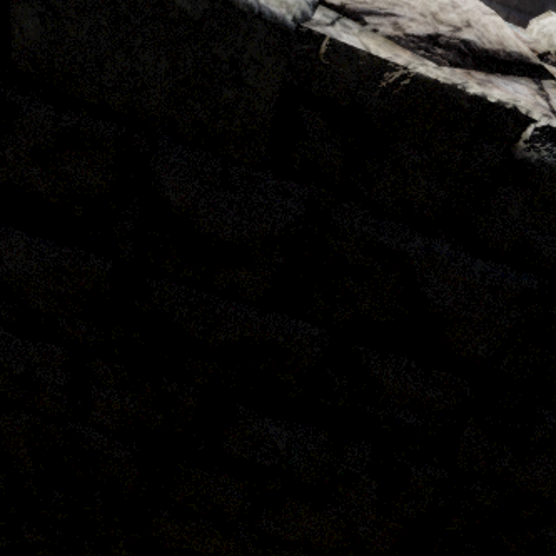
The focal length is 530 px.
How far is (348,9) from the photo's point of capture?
979 mm

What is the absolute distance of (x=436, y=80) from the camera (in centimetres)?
91

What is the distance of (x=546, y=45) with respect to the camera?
1.28 meters

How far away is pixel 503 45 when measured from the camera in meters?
1.03

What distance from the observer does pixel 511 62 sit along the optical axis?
104 cm

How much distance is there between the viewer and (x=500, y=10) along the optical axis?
8.95 meters

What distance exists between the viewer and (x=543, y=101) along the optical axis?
3.23 ft

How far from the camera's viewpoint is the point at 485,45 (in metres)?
1.00

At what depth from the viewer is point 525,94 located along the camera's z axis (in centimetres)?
98
